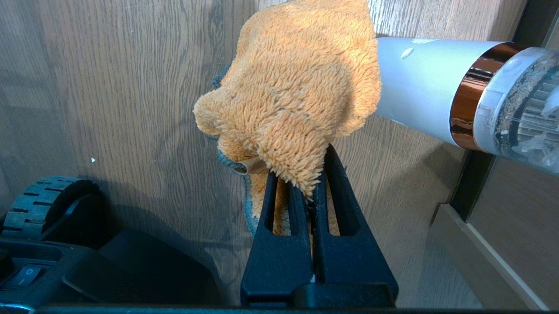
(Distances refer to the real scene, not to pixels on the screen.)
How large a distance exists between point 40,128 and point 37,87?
6.6 centimetres

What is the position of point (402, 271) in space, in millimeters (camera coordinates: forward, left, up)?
(536, -241, -223)

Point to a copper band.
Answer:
(470, 100)

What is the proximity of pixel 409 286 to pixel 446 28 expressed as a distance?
1.554ft

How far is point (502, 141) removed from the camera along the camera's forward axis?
0.17m

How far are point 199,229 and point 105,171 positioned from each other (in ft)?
0.60

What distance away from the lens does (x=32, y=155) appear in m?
0.45

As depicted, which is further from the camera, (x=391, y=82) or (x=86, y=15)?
(x=86, y=15)

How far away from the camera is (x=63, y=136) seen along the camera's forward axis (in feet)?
1.43

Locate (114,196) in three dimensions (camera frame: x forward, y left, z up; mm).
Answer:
(478, 282, -68)

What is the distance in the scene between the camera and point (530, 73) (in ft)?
0.49

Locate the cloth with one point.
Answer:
[292,96]

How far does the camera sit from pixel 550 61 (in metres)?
0.15

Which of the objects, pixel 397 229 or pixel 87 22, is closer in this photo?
pixel 87 22

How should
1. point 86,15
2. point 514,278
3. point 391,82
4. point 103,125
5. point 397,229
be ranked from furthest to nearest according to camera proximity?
point 397,229 → point 103,125 → point 86,15 → point 514,278 → point 391,82

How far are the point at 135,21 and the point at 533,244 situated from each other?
554 mm

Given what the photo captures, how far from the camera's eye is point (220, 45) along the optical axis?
0.38 m

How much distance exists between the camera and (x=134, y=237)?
43.3cm

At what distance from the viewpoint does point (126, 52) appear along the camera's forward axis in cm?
38.2
